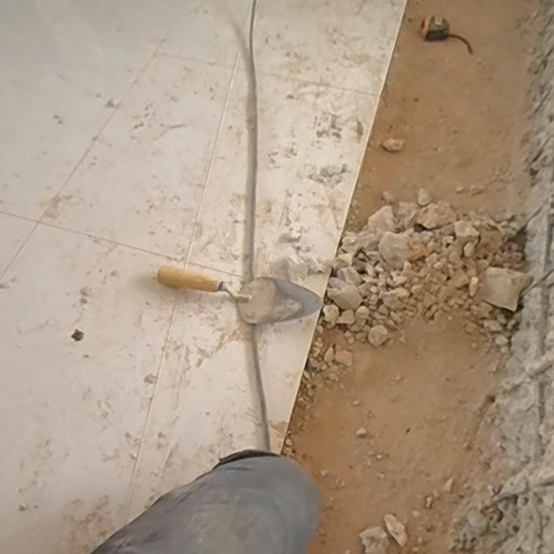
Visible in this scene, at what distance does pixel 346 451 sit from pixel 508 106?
93.0 centimetres

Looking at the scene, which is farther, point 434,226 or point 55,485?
point 434,226

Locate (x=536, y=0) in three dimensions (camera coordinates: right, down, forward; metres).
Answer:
(0.735, -0.787, 1.463)

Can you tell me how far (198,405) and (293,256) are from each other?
0.334m

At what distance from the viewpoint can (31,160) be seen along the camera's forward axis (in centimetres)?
104.7

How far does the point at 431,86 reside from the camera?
49.65 inches

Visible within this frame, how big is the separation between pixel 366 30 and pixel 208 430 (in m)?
1.129

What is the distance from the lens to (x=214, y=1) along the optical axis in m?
1.384

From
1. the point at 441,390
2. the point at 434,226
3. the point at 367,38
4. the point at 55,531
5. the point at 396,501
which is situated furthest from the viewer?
the point at 367,38

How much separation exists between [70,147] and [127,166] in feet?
0.505

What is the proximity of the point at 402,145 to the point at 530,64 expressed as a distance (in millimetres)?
447

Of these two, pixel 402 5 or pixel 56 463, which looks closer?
pixel 56 463

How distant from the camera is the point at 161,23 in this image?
1.319 meters

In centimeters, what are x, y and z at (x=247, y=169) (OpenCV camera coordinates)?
(-6.8, -23.5, 106.4)

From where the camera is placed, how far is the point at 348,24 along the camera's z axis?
52.96 inches

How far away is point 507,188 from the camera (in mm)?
1085

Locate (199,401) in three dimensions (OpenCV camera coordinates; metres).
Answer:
(-0.129, 0.207, 0.783)

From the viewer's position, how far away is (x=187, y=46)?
127.3cm

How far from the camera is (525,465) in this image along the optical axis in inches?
27.64

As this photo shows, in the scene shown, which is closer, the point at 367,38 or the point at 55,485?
the point at 55,485

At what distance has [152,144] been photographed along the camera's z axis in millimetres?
1087

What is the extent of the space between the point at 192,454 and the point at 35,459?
0.249 m

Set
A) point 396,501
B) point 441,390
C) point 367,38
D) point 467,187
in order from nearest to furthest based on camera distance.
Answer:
point 396,501, point 441,390, point 467,187, point 367,38
